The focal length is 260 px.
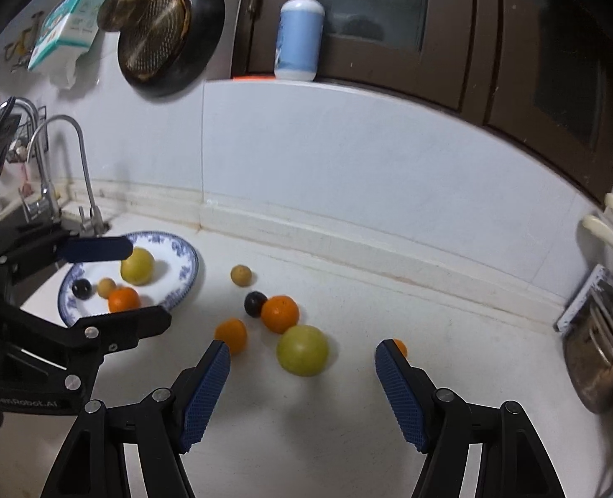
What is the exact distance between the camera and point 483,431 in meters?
0.05

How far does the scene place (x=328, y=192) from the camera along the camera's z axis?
35.1cm

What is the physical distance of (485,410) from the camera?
0.06 meters

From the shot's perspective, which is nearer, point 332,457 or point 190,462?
point 190,462

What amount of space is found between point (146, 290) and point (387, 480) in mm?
334

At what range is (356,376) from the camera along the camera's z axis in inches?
9.08

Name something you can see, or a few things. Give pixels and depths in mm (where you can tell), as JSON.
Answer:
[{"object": "blue-patterned plate", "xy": [181, 279], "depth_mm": 297}, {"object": "dark plum", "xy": [81, 289], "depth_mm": 234}, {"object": "lotion bottle", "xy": [300, 36]}, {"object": "yellow fruit", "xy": [137, 266], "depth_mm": 266}, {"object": "curved tap", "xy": [87, 174]}, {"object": "pan", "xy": [164, 39]}]

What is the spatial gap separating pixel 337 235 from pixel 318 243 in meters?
0.03

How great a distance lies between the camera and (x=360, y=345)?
0.27m

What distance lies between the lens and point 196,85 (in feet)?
1.00

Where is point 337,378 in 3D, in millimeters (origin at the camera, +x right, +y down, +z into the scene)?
(31, 125, 227)

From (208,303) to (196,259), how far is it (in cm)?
7.4

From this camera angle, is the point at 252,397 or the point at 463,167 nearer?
the point at 252,397

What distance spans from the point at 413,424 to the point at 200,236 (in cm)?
40.5

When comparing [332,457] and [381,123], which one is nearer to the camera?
[332,457]

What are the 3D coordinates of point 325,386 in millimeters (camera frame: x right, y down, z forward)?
(19, 129, 218)

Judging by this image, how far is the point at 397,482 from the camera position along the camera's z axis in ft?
0.45

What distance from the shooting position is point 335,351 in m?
0.26
